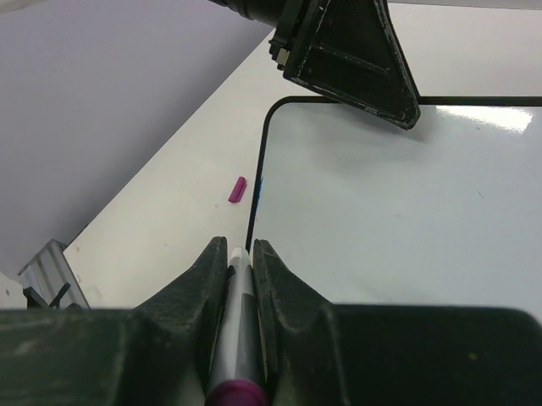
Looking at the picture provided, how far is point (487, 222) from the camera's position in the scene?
22.1 centimetres

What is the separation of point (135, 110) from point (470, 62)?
1.822ft

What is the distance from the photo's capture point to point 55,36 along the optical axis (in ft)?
1.813

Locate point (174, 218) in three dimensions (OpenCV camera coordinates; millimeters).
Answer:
(-152, 25, 573)

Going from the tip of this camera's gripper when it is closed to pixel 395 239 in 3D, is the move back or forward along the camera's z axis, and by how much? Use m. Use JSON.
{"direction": "forward", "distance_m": 0.097}

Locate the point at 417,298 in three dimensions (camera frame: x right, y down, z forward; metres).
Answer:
(0.091, 0.059, 0.234)

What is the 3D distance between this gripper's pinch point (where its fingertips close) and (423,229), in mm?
140

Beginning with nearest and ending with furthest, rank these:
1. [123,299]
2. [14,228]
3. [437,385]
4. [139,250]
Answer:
[437,385]
[123,299]
[139,250]
[14,228]

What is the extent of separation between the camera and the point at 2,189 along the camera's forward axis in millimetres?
589

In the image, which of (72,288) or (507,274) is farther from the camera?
(72,288)

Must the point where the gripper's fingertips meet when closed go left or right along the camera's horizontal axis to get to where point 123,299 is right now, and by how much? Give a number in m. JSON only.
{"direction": "left", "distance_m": 0.204}

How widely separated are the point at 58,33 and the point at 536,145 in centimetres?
63.7

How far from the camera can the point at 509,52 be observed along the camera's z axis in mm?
474

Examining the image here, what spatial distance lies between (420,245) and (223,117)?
0.503 metres

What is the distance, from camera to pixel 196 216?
21.78 inches

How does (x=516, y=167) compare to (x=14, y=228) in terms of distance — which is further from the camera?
(x=14, y=228)

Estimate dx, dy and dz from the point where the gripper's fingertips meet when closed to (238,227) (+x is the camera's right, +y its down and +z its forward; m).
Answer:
(-0.033, 0.016, 0.357)

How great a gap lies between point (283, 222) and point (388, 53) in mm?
142

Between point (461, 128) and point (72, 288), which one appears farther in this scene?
point (72, 288)

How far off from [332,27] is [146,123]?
57.3cm

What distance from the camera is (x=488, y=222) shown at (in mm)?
221

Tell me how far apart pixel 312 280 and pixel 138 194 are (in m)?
0.473

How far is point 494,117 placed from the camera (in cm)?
22.5

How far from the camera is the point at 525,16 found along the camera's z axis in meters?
0.496

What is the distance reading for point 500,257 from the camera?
0.714 ft

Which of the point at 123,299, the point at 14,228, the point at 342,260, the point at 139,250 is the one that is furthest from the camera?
the point at 14,228

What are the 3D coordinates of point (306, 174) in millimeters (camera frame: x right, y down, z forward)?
(27, -23, 296)
